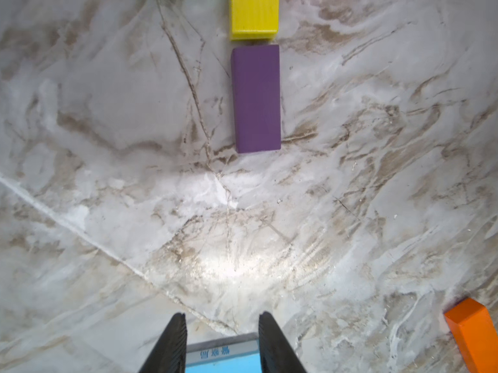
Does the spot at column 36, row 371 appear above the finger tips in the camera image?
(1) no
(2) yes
1
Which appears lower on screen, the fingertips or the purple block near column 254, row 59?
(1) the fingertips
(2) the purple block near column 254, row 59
1
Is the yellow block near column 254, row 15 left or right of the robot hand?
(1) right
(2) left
1
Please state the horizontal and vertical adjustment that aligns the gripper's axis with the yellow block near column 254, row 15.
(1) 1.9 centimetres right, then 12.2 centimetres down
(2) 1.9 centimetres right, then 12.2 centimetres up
2
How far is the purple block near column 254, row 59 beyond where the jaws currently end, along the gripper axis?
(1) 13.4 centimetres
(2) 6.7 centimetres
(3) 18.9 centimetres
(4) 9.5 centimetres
4
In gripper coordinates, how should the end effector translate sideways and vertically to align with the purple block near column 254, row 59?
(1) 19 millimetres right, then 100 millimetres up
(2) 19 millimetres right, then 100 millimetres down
1
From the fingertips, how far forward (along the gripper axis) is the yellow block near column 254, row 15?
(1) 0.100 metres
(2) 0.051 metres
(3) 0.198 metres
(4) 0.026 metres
1
